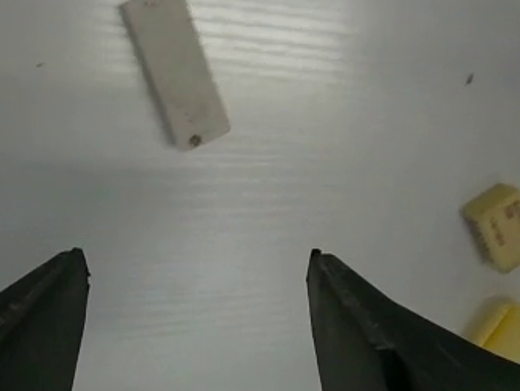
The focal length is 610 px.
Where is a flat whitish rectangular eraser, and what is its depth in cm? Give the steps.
Pixel: (174, 68)
Opposite edges: (145, 79), (205, 57)
Size in the image = √((205 − 145)² + (79 − 57)²) = 64 px
True size ≈ 2.3 cm
Distance from the camera = focal length × true size ÷ size in the image = 610 × 2.3 ÷ 64 = 21.9 cm
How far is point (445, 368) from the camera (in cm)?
7.7
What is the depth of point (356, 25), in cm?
23.2
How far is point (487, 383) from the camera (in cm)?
6.9
